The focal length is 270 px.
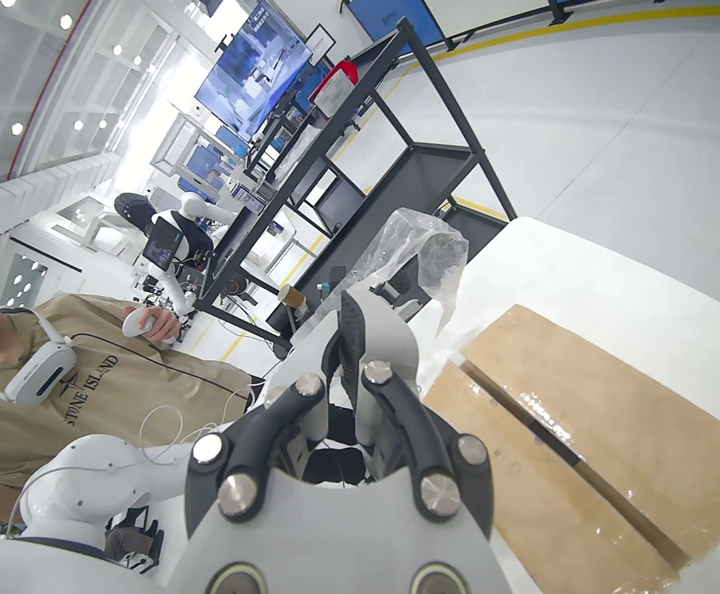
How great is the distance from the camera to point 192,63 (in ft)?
12.016

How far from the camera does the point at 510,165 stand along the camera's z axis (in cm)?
154.7

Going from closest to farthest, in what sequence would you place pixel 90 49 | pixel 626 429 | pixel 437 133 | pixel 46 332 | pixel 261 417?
pixel 261 417 < pixel 626 429 < pixel 46 332 < pixel 437 133 < pixel 90 49

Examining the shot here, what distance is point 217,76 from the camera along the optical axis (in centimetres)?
332.7

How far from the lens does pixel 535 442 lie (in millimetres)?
310

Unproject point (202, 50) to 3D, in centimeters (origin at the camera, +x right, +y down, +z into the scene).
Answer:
(-199.1, -343.1, 342.7)

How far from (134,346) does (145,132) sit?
17.036ft

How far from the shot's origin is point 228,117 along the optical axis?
143.43 inches

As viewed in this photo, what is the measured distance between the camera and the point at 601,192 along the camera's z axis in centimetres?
112.1

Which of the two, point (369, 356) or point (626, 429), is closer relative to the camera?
point (369, 356)

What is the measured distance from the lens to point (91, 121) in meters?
3.788

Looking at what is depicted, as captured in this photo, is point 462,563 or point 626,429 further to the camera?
point 626,429

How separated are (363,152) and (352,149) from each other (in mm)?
324

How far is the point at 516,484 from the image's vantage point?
310 millimetres

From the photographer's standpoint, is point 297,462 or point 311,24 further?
point 311,24

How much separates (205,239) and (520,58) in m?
2.700

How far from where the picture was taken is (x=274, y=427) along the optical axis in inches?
2.81

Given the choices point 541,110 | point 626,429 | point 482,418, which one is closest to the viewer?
point 626,429

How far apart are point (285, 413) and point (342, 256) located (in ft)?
3.011

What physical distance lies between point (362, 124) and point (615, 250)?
11.080 ft

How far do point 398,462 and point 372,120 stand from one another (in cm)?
394.3

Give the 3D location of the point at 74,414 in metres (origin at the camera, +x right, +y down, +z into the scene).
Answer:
(-0.628, 0.261, 0.597)

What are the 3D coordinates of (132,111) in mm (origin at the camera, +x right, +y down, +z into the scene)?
(-3368, -2971, 3964)
